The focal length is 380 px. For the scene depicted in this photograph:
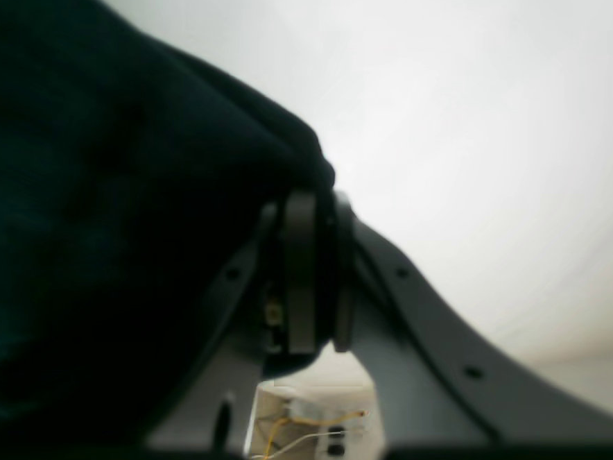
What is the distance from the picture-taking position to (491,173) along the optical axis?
46.9cm

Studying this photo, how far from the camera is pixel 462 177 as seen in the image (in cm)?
47.7

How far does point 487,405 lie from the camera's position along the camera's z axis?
5.0 cm

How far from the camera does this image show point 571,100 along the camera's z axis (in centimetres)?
40.0

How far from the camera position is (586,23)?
1.148 ft

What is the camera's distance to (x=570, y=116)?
1.351 ft

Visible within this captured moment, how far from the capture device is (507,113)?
416mm

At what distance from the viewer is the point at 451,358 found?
59 mm

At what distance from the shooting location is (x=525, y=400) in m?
0.051
